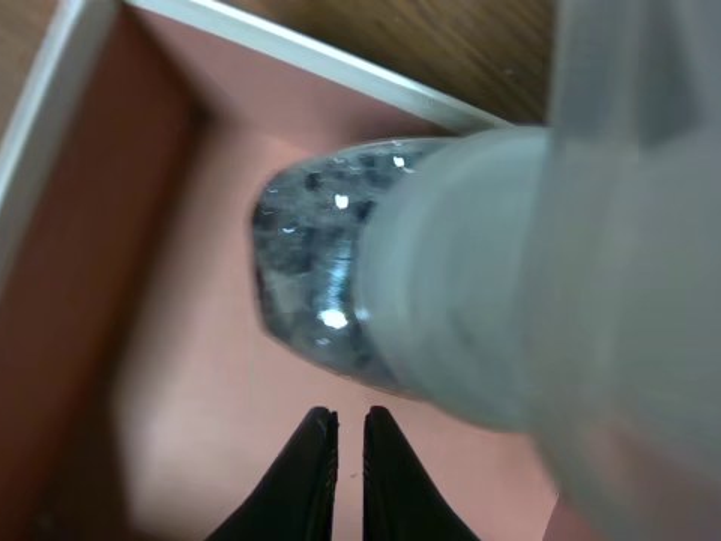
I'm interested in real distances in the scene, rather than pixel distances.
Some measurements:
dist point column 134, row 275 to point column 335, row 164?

11.9 centimetres

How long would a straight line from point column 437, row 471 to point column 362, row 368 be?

12.8 centimetres

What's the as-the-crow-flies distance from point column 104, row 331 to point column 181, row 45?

10.8 centimetres

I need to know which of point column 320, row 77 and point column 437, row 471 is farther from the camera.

point column 437, row 471

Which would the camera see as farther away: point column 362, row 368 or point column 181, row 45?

point column 181, row 45

